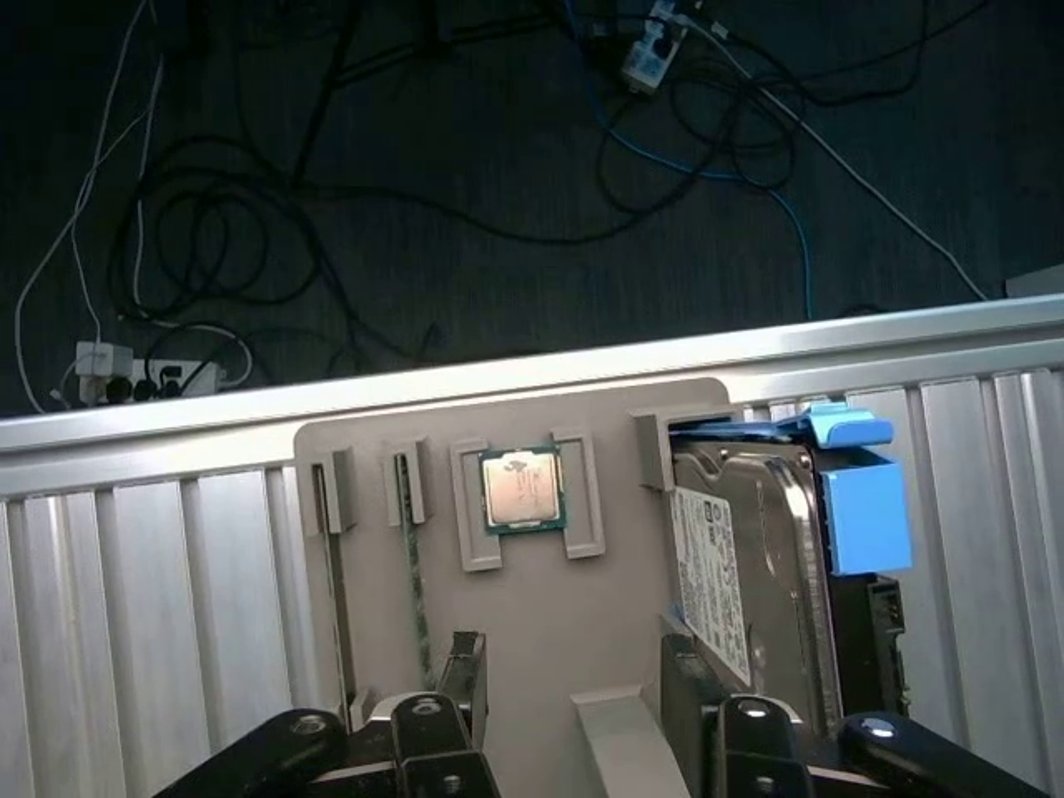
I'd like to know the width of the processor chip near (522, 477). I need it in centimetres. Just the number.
3.5
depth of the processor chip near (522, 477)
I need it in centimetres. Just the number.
29.8
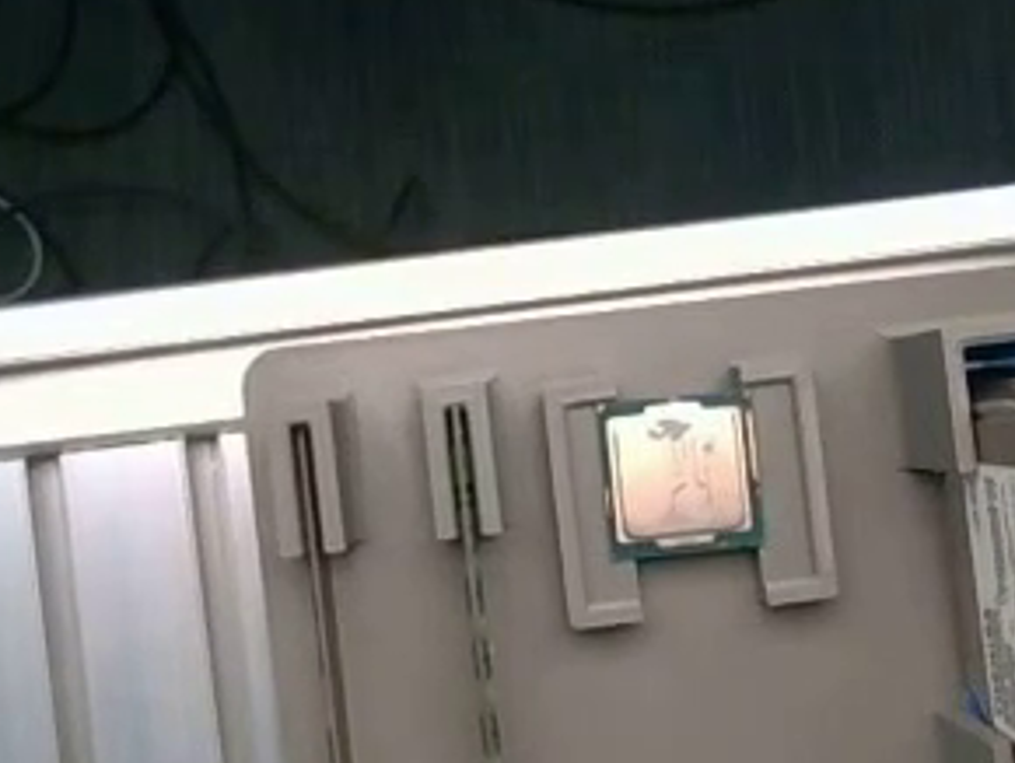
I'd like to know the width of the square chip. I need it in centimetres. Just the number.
3.5
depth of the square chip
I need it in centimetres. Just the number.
33.0
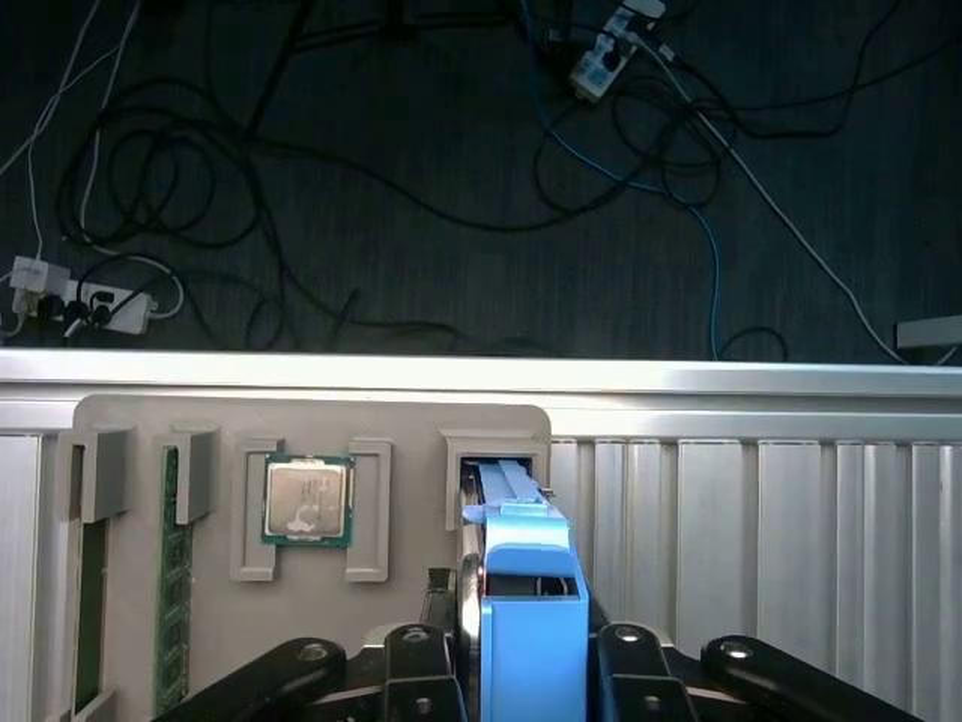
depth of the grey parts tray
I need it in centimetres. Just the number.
25.5
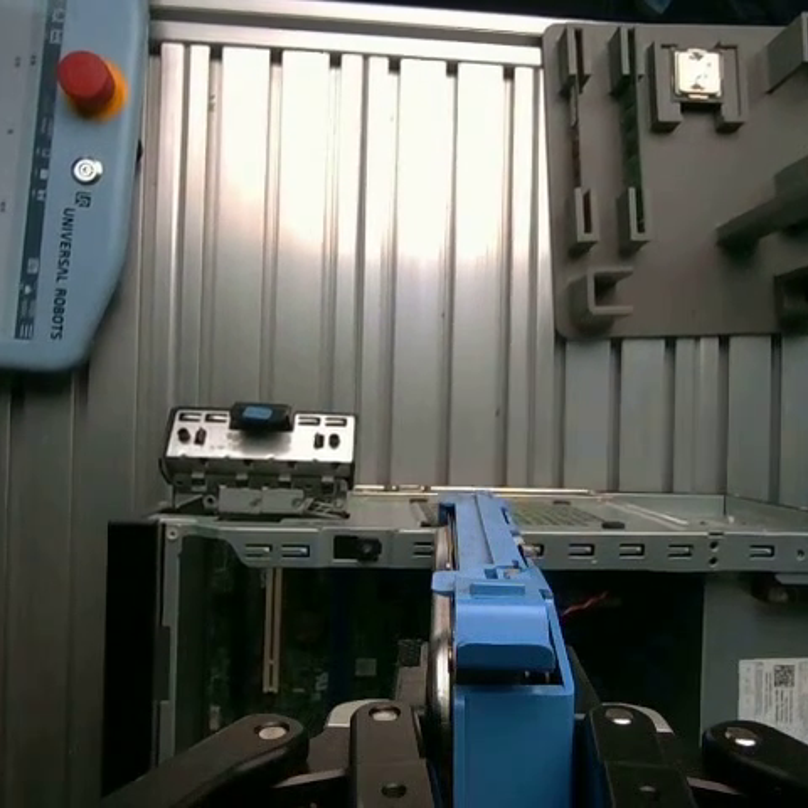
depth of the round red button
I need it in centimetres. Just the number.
38.1
